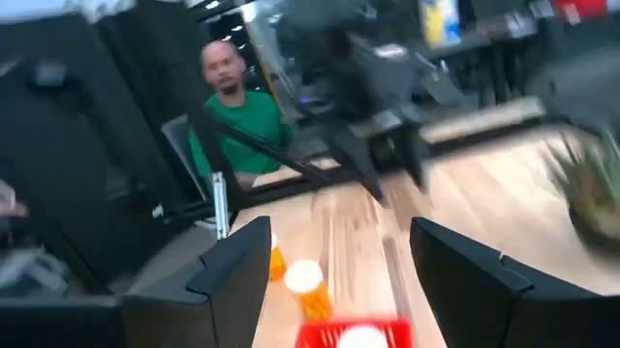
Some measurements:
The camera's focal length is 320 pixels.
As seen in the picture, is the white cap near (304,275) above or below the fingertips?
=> In the picture, the white cap near (304,275) is below the fingertips.
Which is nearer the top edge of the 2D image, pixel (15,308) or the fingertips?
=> The fingertips are closer to the top edge than pixel (15,308).
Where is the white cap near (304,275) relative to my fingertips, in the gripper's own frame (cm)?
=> Go 2.5 centimeters left, 19.5 centimeters down and 22.0 centimeters forward.
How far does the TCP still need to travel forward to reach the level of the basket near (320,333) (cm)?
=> 14.9 centimeters ahead.
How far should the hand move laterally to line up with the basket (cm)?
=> My estimate is 0.7 centimeters left.
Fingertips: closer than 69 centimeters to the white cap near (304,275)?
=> yes
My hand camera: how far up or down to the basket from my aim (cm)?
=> 21.3 centimeters down relative to the gripper axis.
